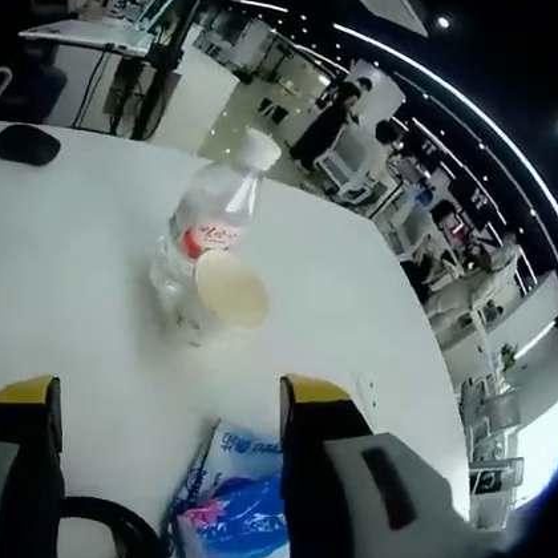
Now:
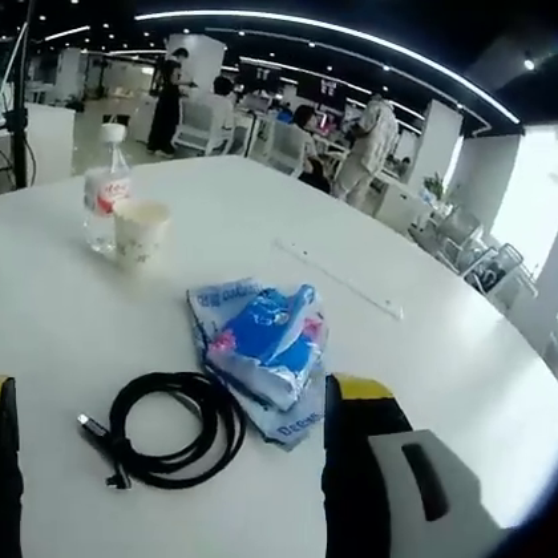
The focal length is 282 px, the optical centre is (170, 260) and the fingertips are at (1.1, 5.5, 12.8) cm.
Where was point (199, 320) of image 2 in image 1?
[205, 466]
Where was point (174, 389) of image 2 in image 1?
[120, 527]
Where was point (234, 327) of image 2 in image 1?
[232, 501]
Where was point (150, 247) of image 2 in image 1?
[211, 341]
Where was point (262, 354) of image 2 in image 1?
[234, 555]
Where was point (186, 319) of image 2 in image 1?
[195, 452]
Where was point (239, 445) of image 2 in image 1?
out of view
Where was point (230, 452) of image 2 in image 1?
out of view
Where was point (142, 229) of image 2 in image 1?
[213, 321]
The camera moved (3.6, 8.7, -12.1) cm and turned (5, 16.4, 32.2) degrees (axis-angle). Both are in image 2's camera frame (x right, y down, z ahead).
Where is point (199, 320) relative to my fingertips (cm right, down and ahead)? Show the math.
Match in image 1: (205, 466)
Lens distortion: too large to triangulate
Estimated depth: about 30.1 cm
Right of the camera: about 3.2 cm
Down from the camera: about 6.6 cm
Offset = (right, down, depth) - fingertips = (3.2, 6.6, 30.1) - (1.1, 5.5, 12.8) = (2.1, 1.1, 17.3) cm
Between the fingers? no
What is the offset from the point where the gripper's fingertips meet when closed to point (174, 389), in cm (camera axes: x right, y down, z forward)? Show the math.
Match in image 1: (120, 527)
Lens distortion: too large to triangulate
Estimated depth: about 23.1 cm
Right of the camera: about 0.4 cm
Down from the camera: about 11.5 cm
Offset = (right, down, depth) - fingertips = (0.4, 11.5, 23.1) - (1.1, 5.5, 12.8) = (-0.7, 6.0, 10.3) cm
Between the fingers? no
